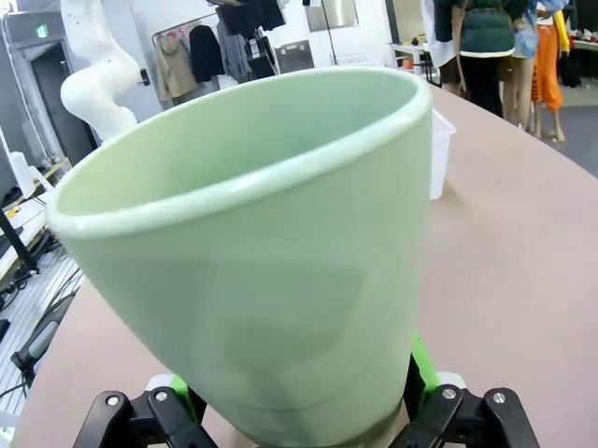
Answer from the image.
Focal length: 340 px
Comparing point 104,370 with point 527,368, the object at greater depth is point 104,370.
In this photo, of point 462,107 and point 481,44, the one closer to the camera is point 462,107.
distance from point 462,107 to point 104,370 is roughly 62 cm
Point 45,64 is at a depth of 335 cm.
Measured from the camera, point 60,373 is 22 cm away.
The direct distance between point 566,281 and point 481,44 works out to 165 cm.
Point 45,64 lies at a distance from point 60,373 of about 527 cm.
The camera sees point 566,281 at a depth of 19 cm.
